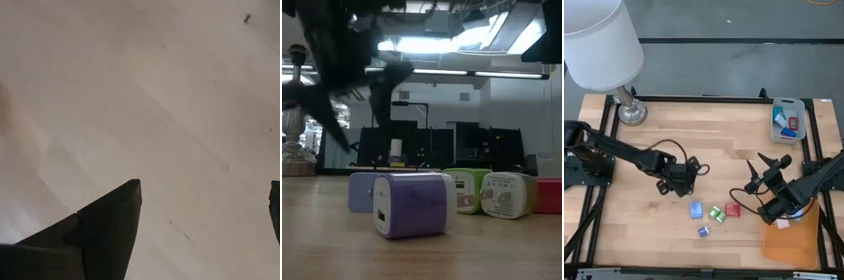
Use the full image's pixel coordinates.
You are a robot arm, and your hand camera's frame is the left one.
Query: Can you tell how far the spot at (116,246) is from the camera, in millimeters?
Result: 79 mm.
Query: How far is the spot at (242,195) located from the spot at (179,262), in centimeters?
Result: 7.9 cm.
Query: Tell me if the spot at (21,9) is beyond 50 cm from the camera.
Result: No.
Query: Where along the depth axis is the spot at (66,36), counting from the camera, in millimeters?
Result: 239 mm.
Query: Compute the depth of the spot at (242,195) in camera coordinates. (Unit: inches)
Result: 7.0 in.
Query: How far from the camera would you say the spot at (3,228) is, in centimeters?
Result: 33.5 cm.
